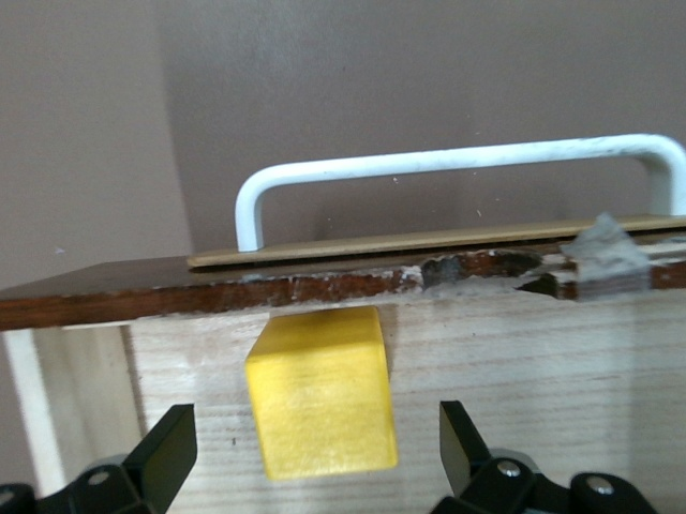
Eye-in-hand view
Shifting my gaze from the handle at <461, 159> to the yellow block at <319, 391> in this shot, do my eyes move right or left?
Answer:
left
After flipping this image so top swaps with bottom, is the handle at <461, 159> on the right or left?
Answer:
right
